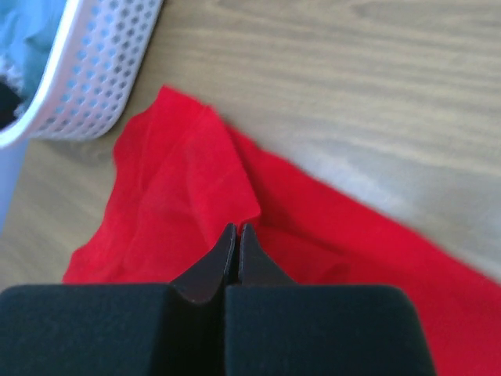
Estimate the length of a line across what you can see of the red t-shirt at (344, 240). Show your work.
Physical span ≈ 28.9 cm
Opposite edges: (114, 184), (484, 275)
Apparent span = √((484 − 114)² + (275 − 184)²) = 381 px
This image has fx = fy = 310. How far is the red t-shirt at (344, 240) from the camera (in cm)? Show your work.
Depth = focal length × physical span / apparent span = 310 × 28.9 / 381 = 23.5 cm
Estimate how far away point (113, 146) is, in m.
0.29
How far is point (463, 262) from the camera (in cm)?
16.5
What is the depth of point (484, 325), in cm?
15.3
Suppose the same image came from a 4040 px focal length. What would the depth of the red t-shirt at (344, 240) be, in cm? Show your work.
Depth = focal length × physical span / apparent span = 4040 × 28.9 / 381 = 306.4 cm
